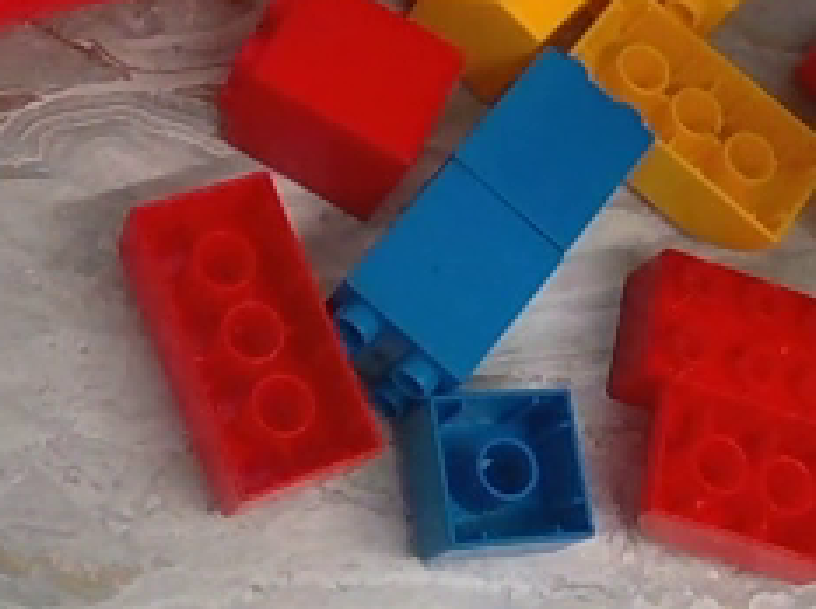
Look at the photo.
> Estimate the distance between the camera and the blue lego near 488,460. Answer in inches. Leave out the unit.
11.3
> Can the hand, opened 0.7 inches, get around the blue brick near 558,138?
No
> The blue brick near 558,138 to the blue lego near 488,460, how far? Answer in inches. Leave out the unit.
2.8
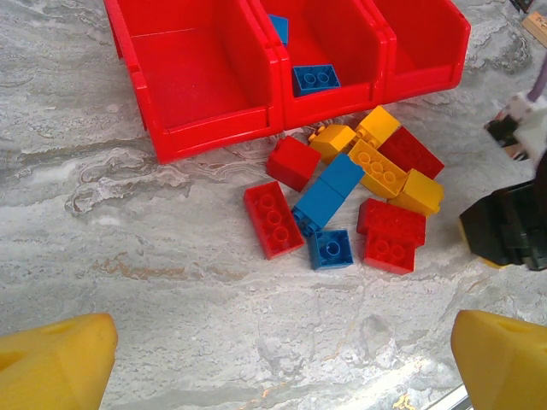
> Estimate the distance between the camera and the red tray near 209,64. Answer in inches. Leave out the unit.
14.4
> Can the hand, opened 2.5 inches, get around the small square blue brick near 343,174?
Yes
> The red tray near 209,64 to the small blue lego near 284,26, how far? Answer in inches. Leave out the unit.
3.6
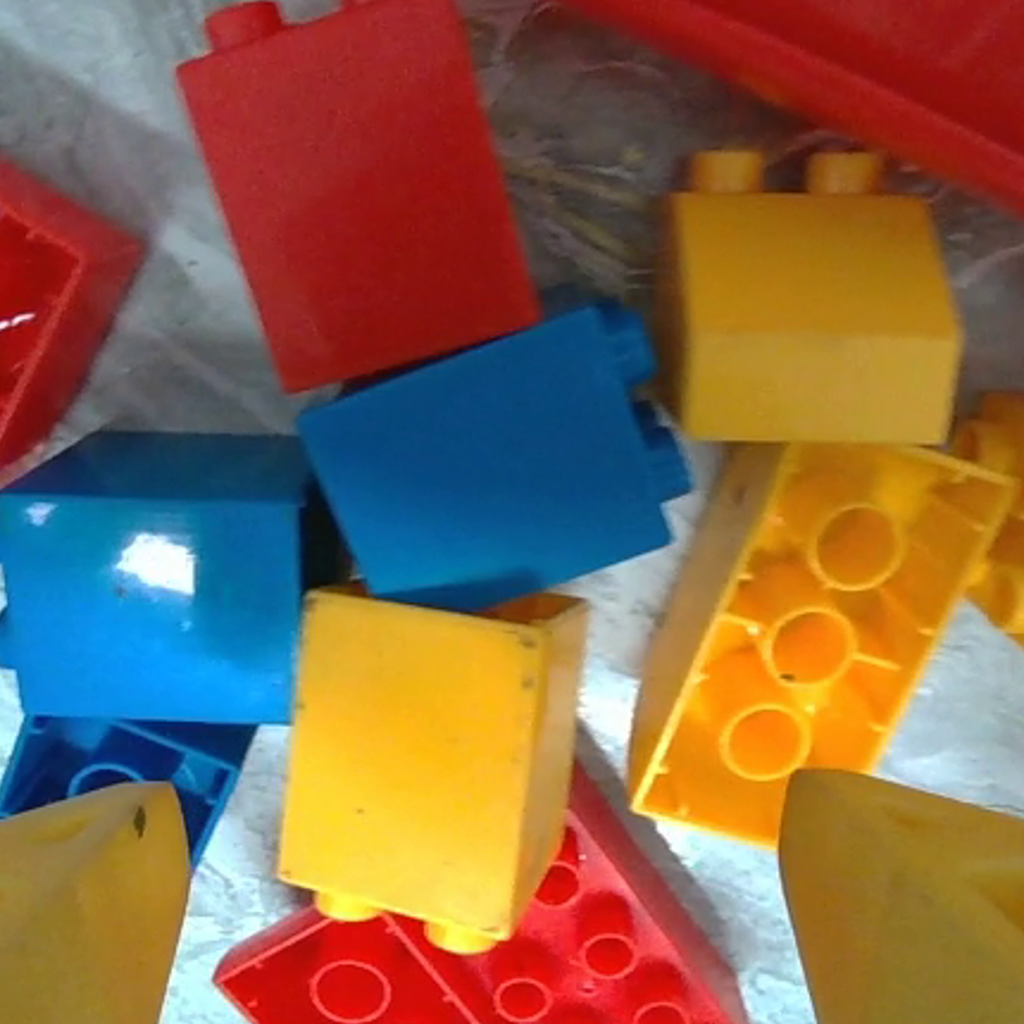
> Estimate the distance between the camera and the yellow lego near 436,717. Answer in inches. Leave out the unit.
4.5
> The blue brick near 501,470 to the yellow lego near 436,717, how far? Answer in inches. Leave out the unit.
1.2
